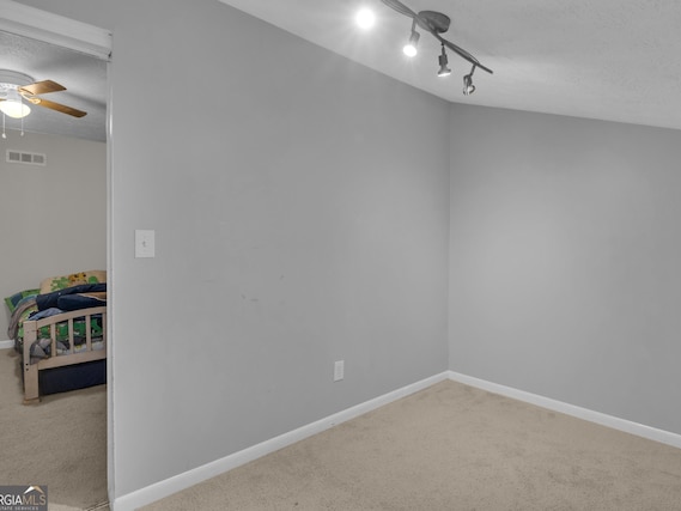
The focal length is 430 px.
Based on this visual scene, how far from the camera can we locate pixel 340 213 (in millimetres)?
2806

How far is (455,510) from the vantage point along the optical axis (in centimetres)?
192

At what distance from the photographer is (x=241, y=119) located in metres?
2.28

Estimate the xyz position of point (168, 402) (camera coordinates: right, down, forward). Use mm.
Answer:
(-817, 700, 2069)

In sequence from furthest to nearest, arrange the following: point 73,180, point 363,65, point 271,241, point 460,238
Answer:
point 73,180 > point 460,238 > point 363,65 > point 271,241

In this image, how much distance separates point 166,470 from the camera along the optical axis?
2.07 metres

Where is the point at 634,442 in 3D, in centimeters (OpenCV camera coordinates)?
(179, 114, 256)

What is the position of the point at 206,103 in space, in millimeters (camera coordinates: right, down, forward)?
(-664, -755, 2156)

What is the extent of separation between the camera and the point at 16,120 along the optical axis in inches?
187

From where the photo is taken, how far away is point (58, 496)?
205cm

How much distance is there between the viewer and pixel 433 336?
11.6ft

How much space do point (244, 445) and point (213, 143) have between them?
1613 millimetres

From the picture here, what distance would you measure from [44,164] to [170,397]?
14.7ft

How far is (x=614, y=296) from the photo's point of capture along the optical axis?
274cm

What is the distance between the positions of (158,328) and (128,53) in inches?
48.7

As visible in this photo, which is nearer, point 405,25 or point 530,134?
point 405,25

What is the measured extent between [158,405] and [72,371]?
1.96m

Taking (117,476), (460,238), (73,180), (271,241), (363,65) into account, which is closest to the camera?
(117,476)

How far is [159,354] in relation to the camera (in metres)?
2.04

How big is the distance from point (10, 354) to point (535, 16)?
5.55 meters

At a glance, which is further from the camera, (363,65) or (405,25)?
(363,65)

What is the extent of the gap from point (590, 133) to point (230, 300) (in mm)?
2553
